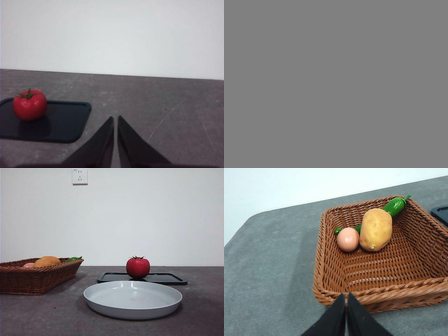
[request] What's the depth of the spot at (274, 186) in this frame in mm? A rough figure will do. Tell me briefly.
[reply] The spot at (274, 186) appears at a camera distance of 668 mm.
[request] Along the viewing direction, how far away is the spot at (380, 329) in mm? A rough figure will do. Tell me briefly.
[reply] The range from the camera to the spot at (380, 329) is 78 mm.
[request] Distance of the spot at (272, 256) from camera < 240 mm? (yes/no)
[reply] no
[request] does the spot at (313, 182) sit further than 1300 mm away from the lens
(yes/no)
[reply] no
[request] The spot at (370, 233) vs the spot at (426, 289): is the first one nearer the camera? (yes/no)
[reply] no
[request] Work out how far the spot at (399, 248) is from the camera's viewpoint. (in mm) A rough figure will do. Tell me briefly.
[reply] The spot at (399, 248) has a depth from the camera of 344 mm.
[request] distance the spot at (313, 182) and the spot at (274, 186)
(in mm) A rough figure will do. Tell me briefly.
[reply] The spot at (313, 182) and the spot at (274, 186) are 132 mm apart.
